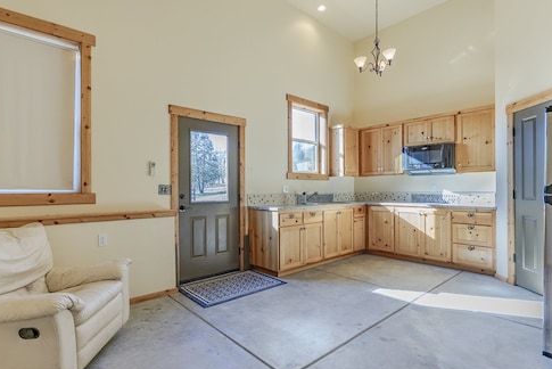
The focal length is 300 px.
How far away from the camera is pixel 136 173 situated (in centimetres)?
332

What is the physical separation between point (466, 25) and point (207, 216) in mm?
5069

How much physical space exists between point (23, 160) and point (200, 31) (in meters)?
2.58

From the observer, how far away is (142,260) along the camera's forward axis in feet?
10.5

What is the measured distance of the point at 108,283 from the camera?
2279 millimetres

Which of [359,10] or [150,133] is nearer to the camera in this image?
[150,133]

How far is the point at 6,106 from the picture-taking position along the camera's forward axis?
103 inches

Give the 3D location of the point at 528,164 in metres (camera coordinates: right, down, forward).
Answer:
(2.80, -0.21, 3.50)

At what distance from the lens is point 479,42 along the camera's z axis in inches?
198

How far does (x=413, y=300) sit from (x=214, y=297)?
7.04 ft

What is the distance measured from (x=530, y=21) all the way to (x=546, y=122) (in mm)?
2137

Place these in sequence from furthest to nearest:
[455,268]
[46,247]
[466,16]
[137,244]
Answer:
[466,16]
[455,268]
[137,244]
[46,247]

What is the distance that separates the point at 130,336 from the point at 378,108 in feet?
18.5

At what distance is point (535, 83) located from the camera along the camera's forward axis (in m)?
3.47

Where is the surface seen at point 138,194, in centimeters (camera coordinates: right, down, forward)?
(-156, 12, 332)

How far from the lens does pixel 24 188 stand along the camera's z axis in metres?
2.67

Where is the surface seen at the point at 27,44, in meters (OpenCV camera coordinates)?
(-2.29, -1.28, 2.78)

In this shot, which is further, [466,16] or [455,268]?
[466,16]

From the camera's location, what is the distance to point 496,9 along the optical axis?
160 inches

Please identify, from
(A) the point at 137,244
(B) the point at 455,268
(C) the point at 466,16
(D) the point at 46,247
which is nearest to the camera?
(D) the point at 46,247

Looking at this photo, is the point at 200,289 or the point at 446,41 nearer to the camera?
the point at 200,289

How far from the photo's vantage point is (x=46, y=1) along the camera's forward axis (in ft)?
9.41

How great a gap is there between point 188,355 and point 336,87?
540cm
